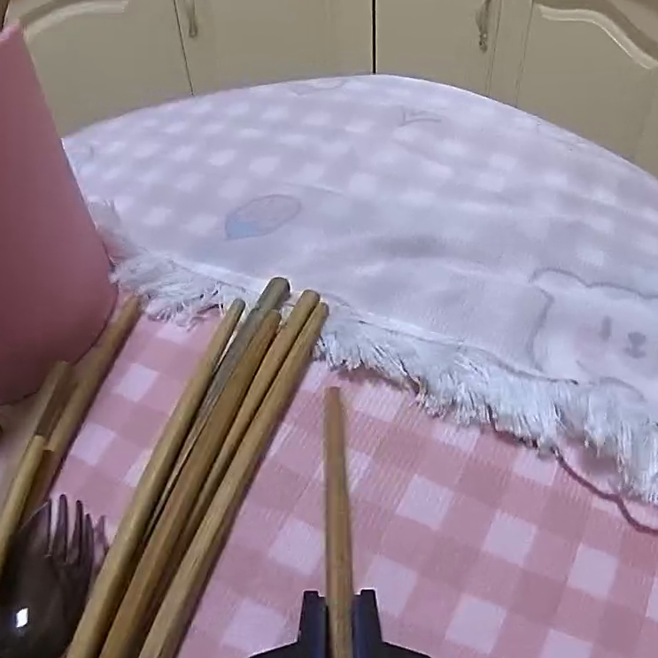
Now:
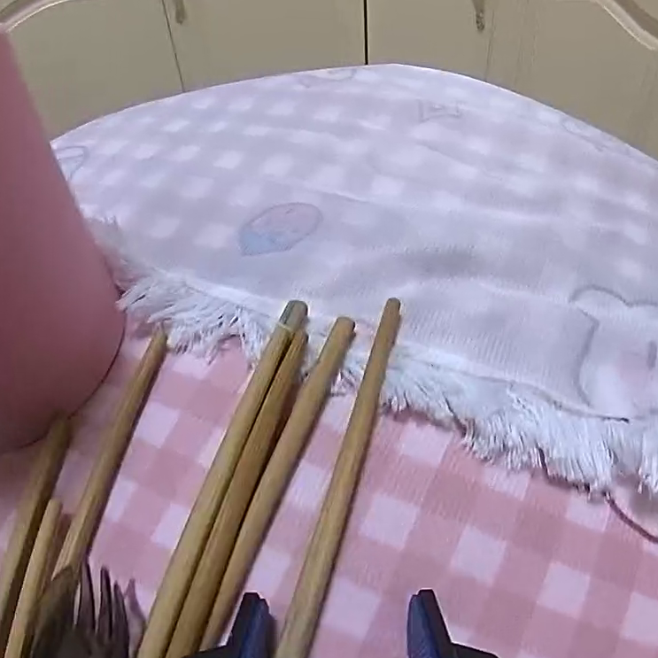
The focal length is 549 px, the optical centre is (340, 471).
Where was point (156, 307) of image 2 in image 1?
[144, 281]
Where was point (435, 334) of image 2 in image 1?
[396, 306]
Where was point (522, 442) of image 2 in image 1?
[471, 399]
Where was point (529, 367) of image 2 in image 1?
[483, 336]
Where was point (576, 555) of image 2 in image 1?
[522, 507]
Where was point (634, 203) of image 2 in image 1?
[602, 198]
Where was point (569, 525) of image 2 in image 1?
[516, 478]
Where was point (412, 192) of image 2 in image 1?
[386, 186]
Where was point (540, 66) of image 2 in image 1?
[540, 85]
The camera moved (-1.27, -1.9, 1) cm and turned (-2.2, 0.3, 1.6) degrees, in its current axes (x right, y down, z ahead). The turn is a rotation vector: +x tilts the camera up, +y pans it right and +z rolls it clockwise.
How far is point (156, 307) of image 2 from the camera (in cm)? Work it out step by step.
Match in image 1: (144, 281)
Lens distortion: too large to triangulate
Depth ≈ 16.3 cm
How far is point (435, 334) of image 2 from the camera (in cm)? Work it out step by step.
Match in image 1: (396, 306)
Lens distortion: small
With the camera's turn undone = (396, 306) rotated by (2.2, -0.3, -1.6) degrees = (389, 281)
Disparity in y = 281 - 334 = -53 px
Pixels from centre = 281 - 471 = -190 px
Depth = (focal length · move down - pixels from centre · move ahead) / disparity = (549 · (-1.9) - (-190) · 1) / (-53) = (-1043.1 - (-190)) / (-53) = -853.1 / (-53) = 16.1 cm
